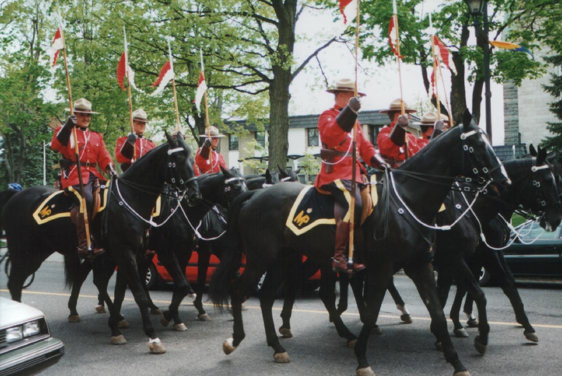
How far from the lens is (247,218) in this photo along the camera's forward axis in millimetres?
6930

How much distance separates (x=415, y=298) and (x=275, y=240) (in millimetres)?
4883

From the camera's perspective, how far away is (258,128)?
33.4 metres

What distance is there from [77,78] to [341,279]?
20.2m

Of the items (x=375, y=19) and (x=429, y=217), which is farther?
(x=375, y=19)

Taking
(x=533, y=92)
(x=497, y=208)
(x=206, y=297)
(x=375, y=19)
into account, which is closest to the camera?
(x=497, y=208)

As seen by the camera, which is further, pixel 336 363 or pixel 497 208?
pixel 497 208

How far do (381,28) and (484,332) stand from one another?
13.6 m

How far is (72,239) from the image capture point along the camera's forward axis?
816 centimetres

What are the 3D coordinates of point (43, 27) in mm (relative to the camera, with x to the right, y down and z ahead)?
(-11613, -7864, 29672)

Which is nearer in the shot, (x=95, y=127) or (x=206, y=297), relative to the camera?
(x=206, y=297)

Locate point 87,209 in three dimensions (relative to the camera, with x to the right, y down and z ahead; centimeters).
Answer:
(-249, 27, 780)

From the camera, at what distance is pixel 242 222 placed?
22.9 ft

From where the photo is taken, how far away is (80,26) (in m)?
26.8

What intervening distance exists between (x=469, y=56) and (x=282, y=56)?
17.9ft

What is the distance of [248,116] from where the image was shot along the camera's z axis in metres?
32.5

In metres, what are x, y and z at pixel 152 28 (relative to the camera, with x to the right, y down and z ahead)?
(-4.06, -5.03, 19.11)

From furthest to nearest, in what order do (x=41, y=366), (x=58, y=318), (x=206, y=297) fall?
(x=206, y=297) → (x=58, y=318) → (x=41, y=366)

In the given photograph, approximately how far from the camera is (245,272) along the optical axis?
684 centimetres

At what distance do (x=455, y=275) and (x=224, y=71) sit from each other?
13.7 m

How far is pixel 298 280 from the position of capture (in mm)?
7582

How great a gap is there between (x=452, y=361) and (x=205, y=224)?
16.3ft

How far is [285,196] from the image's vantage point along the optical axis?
6699 mm
